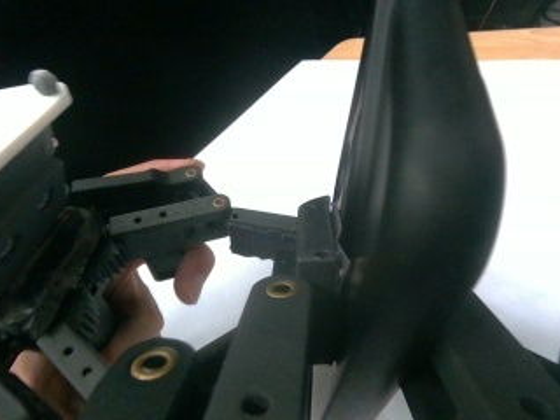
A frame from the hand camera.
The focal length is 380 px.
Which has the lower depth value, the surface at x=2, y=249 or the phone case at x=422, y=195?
the phone case at x=422, y=195

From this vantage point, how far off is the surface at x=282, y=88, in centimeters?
about 58.8 cm

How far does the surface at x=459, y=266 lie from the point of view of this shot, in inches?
about 1.9 in

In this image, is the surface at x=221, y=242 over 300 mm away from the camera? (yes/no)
yes

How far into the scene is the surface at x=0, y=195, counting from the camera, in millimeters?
about 136 mm

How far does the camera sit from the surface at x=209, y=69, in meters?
about 1.129 m

